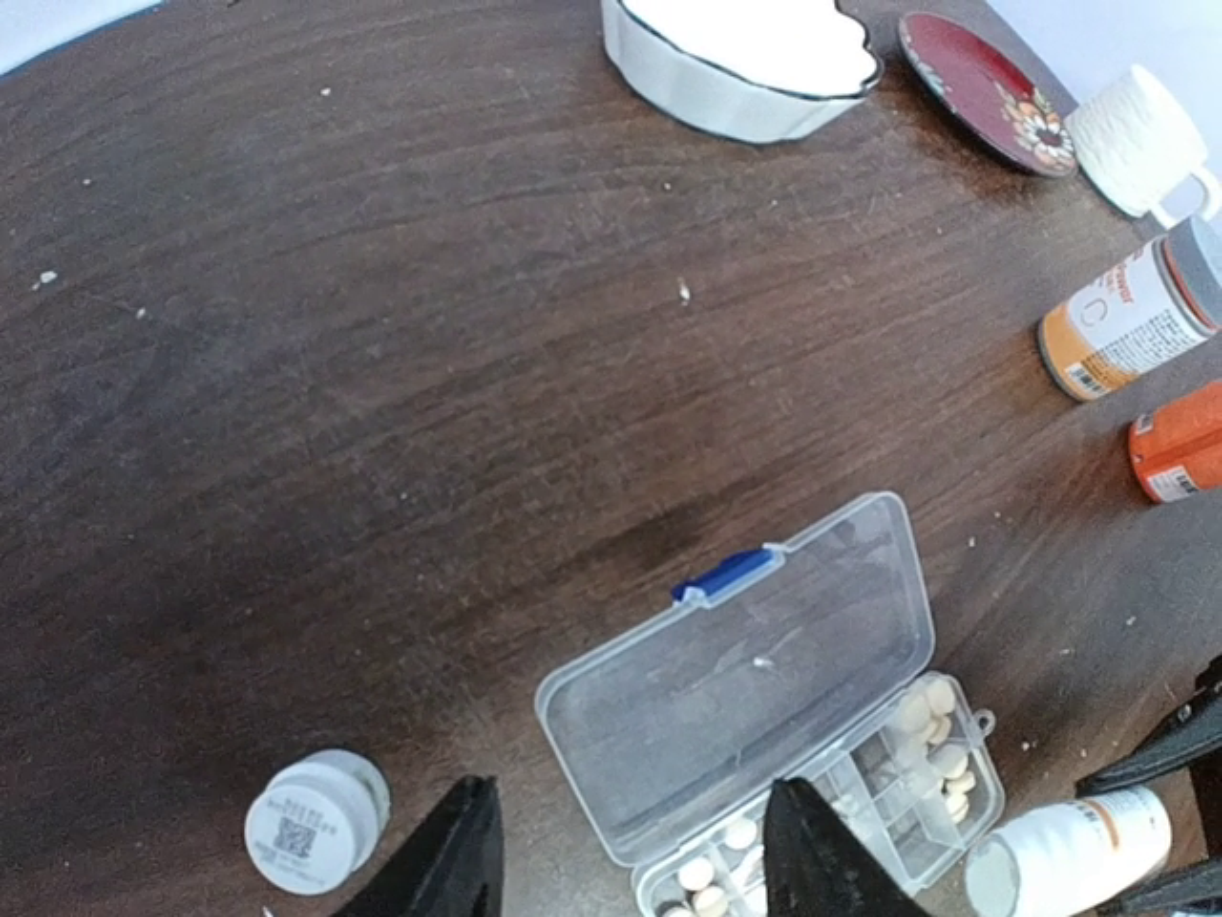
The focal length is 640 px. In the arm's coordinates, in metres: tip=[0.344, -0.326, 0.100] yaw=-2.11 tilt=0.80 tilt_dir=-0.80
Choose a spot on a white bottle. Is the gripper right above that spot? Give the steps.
White bottle: pixel (1062, 858)
Going straight down, the gripper lands at: (557, 760)
Offset right in the image ≈ 0.110 m
Offset up in the image ≈ -0.031 m
Image right, in the arm's axes = (cos(yaw), sin(yaw)) = (cos(-2.11), sin(-2.11)) = (-0.513, -0.858)
Image up, in the arm's axes = (-sin(yaw), cos(yaw)) = (0.858, -0.513)
Move = offset right × image right + offset up × image up = 0.110 × (-0.513, -0.858) + (-0.031) × (0.858, -0.513) = (-0.083, -0.078) m
New position = tip + move = (0.344, -0.326) + (-0.083, -0.078) = (0.261, -0.404) m
Distance to move = √((-0.083)² + (-0.078)²) = 0.114 m
Lined up (within 0.02 m)? 0.114 ≥ 0.02, so no
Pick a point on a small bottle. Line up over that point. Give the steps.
Small bottle: pixel (1156, 306)
Going straight down, the gripper lands at: (557, 760)
Offset right in the image ≈ 0.241 m
Offset up in the image ≈ 0.163 m
Image right, in the arm's axes = (cos(yaw), sin(yaw)) = (cos(-2.11), sin(-2.11)) = (-0.513, -0.858)
Image up, in the arm's axes = (-sin(yaw), cos(yaw)) = (0.858, -0.513)
Move = offset right × image right + offset up × image up = 0.241 × (-0.513, -0.858) + 0.163 × (0.858, -0.513) = (0.016, -0.290) m
New position = tip + move = (0.344, -0.326) + (0.016, -0.290) = (0.360, -0.616) m
Distance to move = √(0.016² + (-0.290)²) = 0.290 m
Lined up before the move (within 0.02 m)? 0.290 ≥ 0.02, so no
